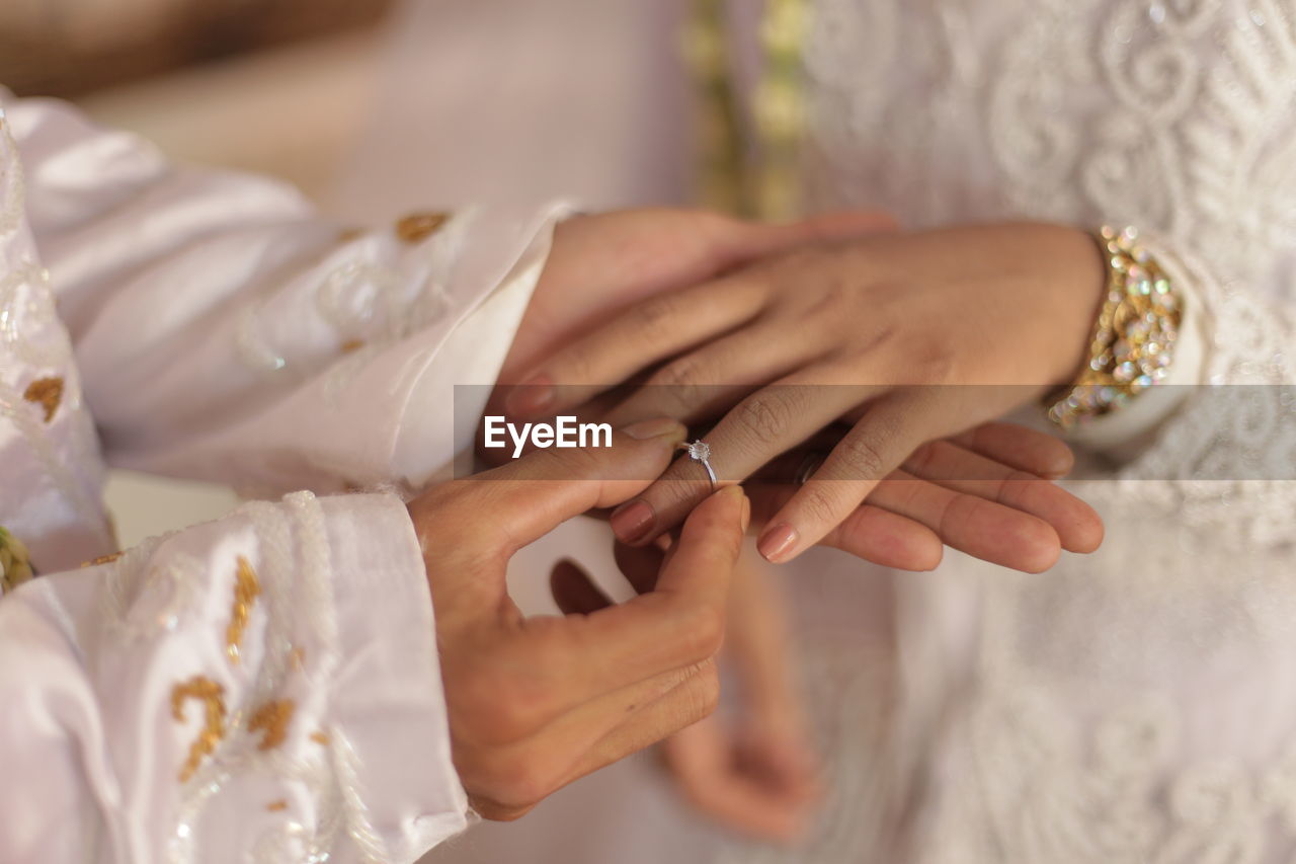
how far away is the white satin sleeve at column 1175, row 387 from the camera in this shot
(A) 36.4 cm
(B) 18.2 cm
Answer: A
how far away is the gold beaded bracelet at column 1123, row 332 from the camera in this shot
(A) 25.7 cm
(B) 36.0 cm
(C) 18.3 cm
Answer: B
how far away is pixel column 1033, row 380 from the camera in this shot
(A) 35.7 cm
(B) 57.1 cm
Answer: A
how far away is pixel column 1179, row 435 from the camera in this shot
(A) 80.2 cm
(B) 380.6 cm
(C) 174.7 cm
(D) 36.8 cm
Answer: D
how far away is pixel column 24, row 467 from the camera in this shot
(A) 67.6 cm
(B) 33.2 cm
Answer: B
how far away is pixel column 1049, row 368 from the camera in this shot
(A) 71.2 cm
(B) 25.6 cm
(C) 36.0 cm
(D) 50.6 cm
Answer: C
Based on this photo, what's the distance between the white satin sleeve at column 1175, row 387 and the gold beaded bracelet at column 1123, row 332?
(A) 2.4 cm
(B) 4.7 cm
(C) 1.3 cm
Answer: A
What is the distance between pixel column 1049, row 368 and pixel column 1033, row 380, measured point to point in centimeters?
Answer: 0.7 cm
